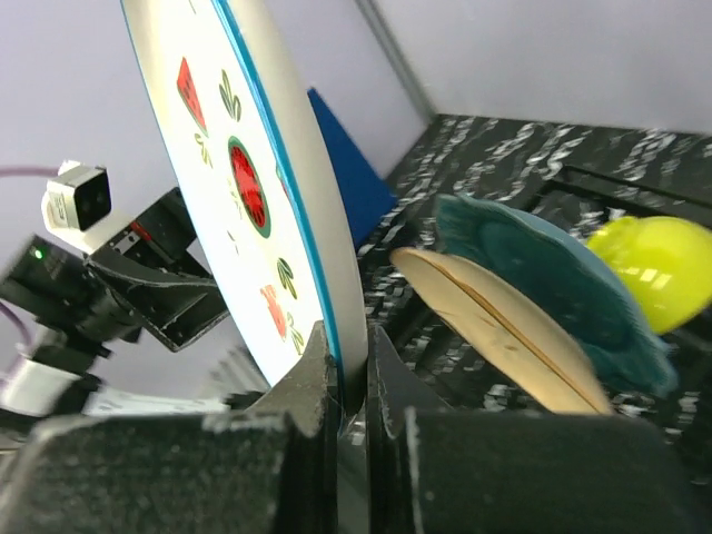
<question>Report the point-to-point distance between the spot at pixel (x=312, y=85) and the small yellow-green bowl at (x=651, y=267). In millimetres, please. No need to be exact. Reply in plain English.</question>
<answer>758 mm or so.</answer>
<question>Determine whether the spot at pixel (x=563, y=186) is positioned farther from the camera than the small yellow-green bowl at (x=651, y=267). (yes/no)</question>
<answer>Yes.</answer>
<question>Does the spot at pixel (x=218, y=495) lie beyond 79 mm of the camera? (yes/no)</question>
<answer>No.</answer>
